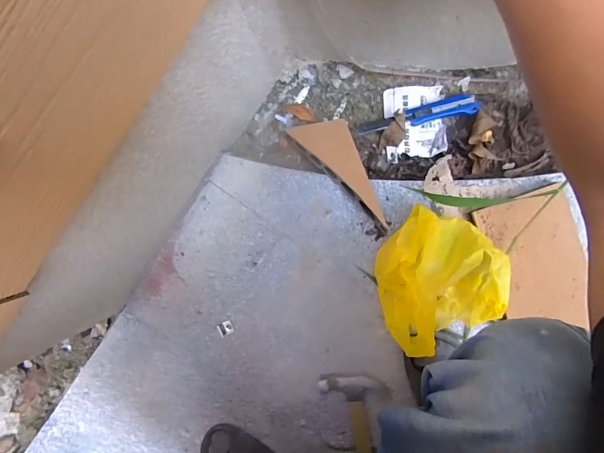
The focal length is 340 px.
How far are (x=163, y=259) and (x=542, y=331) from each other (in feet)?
1.948

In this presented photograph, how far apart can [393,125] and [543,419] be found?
0.503 m

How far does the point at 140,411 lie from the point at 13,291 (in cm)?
49.2

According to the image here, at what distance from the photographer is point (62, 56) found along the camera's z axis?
21.1 centimetres

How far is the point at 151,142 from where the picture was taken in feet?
1.359

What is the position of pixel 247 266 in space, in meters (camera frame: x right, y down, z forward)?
(-0.101, 0.075, 0.638)

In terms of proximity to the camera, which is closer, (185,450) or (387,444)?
(387,444)

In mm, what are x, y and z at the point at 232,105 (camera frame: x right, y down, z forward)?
(-111, -194, 549)

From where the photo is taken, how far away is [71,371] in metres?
0.744

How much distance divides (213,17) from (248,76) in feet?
0.550

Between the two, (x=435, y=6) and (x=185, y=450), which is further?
(x=185, y=450)

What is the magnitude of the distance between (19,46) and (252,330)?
1.784ft

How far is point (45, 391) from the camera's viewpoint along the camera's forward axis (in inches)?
30.04

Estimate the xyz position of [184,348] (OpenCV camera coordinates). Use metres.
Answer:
(-0.226, 0.234, 0.660)

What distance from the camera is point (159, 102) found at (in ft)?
1.228

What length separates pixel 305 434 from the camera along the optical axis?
2.162 feet

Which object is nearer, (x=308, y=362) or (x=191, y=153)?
(x=191, y=153)

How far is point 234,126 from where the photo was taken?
615mm

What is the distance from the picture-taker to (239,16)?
415 mm

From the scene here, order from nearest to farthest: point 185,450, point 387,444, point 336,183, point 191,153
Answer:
point 387,444, point 191,153, point 336,183, point 185,450

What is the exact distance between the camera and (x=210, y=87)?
0.455 m

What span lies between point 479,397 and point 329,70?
0.579m

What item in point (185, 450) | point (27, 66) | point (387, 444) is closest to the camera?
point (27, 66)
